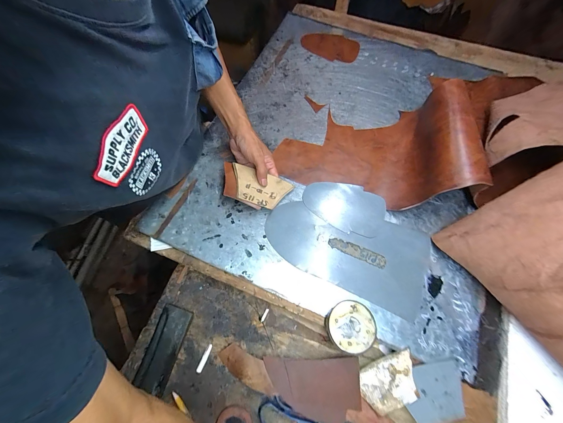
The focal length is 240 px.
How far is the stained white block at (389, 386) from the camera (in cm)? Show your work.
Edge pixels: (361, 394), (412, 371)
Physical size ≈ 8.9 cm
Size in the image = √((412 - 361)² + (394 - 371)²) = 56 px
Distance from the camera = focal length · physical size / size in the image = 240 · 8.9 / 56 = 38.1 cm
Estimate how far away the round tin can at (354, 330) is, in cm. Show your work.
Edge pixels: (350, 300), (350, 354)
Physical size ≈ 9.0 cm
Size in the image = 354 - 300 = 54 px
Distance from the camera = focal length · physical size / size in the image = 240 · 9.0 / 54 = 40.0 cm
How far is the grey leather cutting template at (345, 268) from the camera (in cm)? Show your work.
Edge pixels: (266, 219), (422, 293)
Physical size ≈ 33.2 cm
Size in the image = √((422 - 266)² + (293 - 219)²) = 173 px
Distance from the camera = focal length · physical size / size in the image = 240 · 33.2 / 173 = 46.1 cm
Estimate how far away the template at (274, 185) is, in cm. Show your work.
Edge pixels: (232, 165), (294, 187)
Physical size ≈ 12.9 cm
Size in the image = √((294 - 232)² + (187 - 165)²) = 66 px
Distance from the camera = focal length · physical size / size in the image = 240 · 12.9 / 66 = 46.9 cm
